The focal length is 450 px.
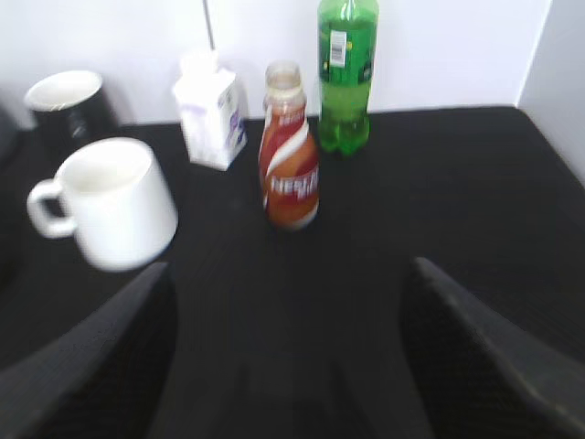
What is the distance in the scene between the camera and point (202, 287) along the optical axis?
396mm

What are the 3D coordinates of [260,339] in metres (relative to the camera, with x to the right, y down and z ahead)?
(-0.027, 0.109, 0.357)

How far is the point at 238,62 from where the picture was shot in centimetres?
56.6

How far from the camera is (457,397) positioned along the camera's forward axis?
0.085 metres

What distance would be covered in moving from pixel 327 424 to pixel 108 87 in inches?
19.20

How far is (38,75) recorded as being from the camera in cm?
57.4

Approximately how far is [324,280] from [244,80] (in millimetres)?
309

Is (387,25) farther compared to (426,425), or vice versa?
(387,25)

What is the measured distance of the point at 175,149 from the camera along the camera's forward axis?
0.543m

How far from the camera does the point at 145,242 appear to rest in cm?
41.1

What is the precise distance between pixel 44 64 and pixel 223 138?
0.849ft

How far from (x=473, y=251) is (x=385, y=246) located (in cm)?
7.7

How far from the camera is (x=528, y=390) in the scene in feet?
0.215

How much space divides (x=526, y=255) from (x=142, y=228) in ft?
1.116

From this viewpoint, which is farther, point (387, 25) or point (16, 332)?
point (387, 25)

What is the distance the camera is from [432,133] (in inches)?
20.82

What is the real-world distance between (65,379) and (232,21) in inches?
20.49

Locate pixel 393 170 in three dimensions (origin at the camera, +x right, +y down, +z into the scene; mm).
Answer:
(108, -35, 489)

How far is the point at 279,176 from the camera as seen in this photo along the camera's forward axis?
1.310 ft

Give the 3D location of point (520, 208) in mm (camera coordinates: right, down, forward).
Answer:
(218, 5, 437)

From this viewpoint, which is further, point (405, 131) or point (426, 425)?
point (405, 131)
